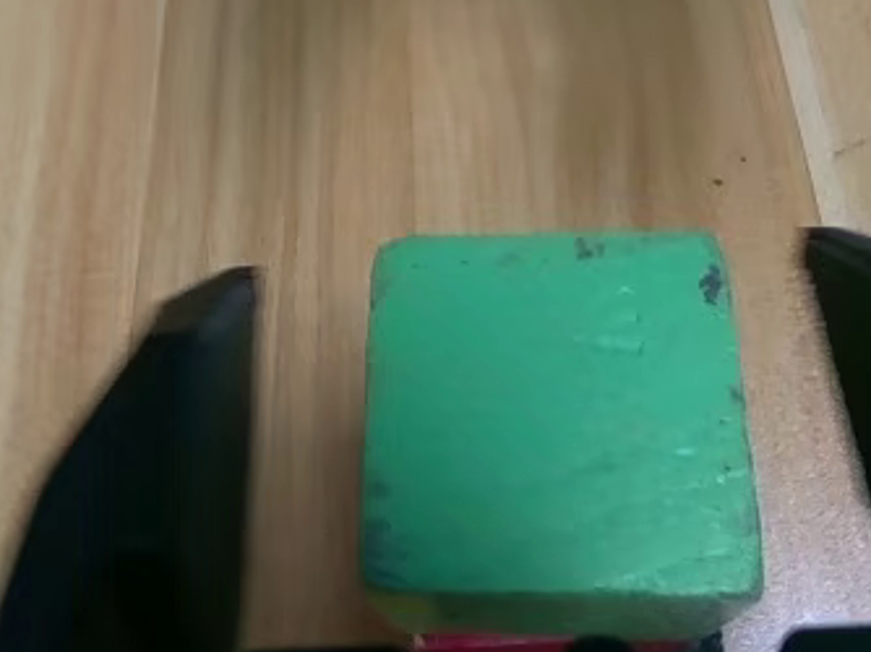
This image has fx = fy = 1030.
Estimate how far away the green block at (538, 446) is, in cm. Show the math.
Real span: about 4.3 cm
Endpoints: (364, 458), (746, 432)
Span in pixels = sqrt((746 - 364)^2 + (458 - 432)^2) = 383 px
Depth = focal length * real span / span in pixels = 1030 * 4.3 / 383 = 11.6 cm
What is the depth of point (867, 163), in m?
0.209
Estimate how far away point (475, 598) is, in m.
0.110
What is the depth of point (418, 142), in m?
0.217
